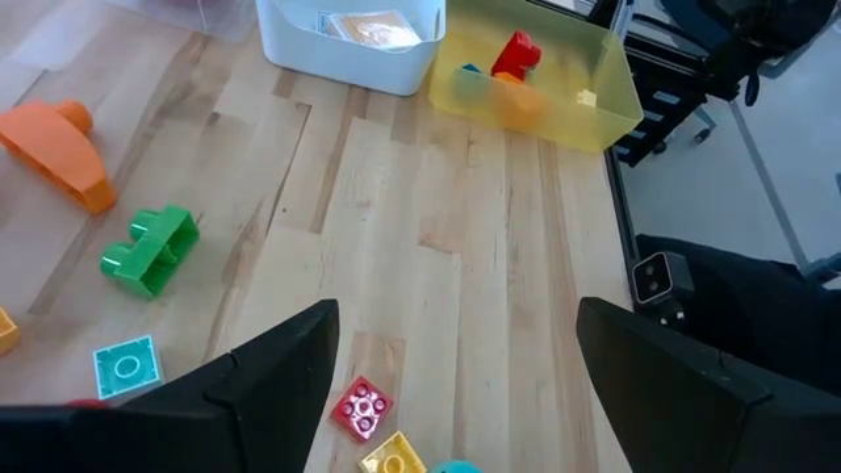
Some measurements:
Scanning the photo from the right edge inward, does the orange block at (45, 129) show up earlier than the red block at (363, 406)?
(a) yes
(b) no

(b) no

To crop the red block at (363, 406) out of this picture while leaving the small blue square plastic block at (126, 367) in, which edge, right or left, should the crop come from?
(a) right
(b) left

(a) right

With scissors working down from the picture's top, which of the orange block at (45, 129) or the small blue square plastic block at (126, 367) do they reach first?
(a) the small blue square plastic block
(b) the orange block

(b) the orange block

